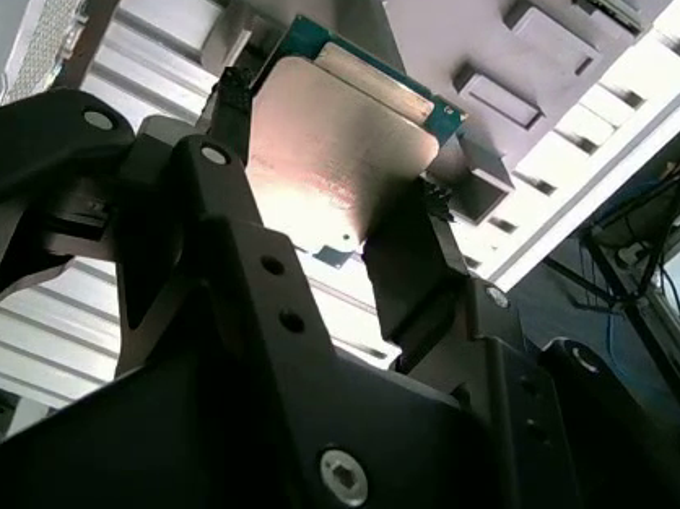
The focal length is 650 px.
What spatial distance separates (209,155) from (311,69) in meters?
0.04

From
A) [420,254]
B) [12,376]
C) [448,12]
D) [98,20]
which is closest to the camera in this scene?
[420,254]

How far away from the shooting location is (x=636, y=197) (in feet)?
4.65

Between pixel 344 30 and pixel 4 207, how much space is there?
0.31 metres

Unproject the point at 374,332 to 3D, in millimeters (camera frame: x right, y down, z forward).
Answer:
(28, 64, 550)

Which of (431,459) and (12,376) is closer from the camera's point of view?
(431,459)

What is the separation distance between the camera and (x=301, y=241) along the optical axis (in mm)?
159

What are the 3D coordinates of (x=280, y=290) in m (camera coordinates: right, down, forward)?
(-0.008, 0.004, 0.082)

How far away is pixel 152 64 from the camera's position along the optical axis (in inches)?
15.17

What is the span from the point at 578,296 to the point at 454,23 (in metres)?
1.46

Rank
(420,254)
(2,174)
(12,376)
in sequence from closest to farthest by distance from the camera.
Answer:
(2,174)
(420,254)
(12,376)

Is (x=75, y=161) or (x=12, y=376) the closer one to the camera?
(x=75, y=161)

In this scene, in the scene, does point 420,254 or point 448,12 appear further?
point 448,12

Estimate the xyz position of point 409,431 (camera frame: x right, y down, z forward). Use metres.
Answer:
(0.008, 0.022, 0.084)

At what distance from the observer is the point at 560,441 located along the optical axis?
0.295 feet

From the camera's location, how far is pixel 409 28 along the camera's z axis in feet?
1.24

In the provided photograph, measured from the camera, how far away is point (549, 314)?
1757 millimetres

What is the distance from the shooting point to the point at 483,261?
50.6cm

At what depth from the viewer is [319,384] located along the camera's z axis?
0.07 meters

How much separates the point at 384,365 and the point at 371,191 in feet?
1.45

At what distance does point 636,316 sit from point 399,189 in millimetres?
1194

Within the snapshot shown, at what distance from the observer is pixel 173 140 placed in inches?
4.50

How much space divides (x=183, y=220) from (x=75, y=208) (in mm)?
18
